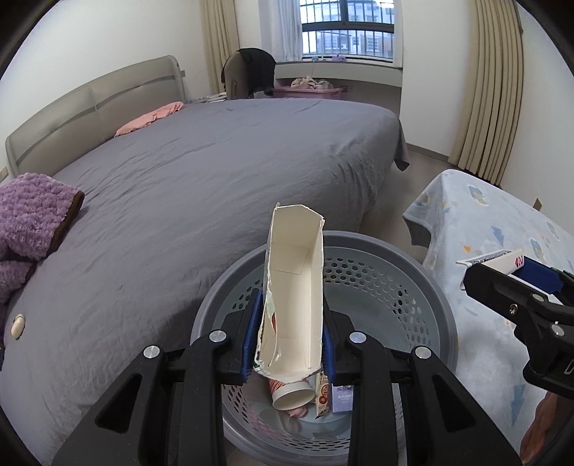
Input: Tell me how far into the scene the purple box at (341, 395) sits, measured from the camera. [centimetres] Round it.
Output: 30
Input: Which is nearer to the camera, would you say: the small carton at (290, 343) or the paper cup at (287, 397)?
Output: small carton
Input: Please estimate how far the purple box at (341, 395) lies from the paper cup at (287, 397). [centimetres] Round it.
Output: 10
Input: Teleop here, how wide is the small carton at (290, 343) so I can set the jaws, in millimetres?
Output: 25
